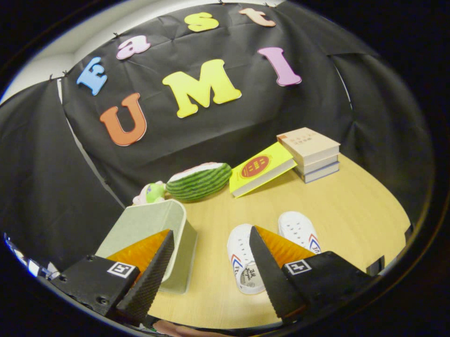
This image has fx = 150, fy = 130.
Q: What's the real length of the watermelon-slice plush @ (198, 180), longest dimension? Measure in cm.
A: Approximately 28.8 cm
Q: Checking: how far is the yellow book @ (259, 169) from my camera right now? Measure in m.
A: Approximately 0.564 m
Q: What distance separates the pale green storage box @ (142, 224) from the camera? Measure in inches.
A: Approximately 19.2 in
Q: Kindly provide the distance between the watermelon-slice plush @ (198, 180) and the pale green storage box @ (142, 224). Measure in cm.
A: Approximately 29.8 cm
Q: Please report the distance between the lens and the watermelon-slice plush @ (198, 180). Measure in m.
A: Approximately 0.591 m
